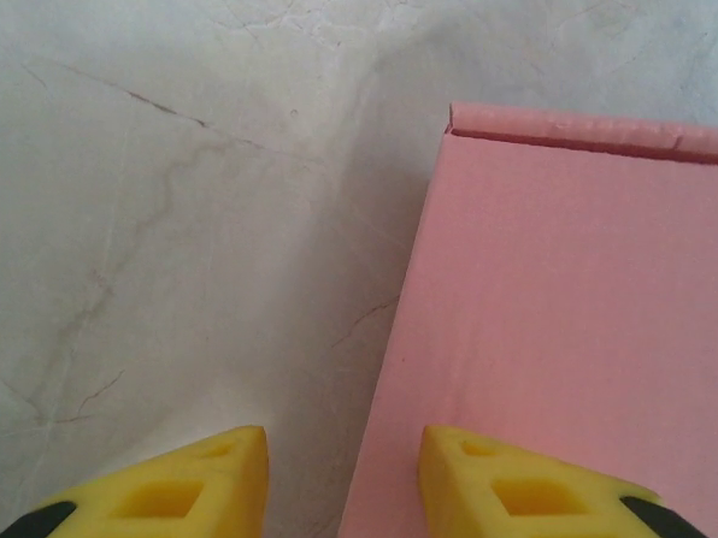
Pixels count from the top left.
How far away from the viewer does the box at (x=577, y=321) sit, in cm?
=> about 9.8cm
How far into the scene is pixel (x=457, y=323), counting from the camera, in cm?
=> about 10.0cm
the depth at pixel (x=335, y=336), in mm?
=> about 127mm
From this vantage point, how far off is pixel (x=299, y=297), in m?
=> about 0.122m
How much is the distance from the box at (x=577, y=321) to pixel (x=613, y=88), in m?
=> about 0.163m
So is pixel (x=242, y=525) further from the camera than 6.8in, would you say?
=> no
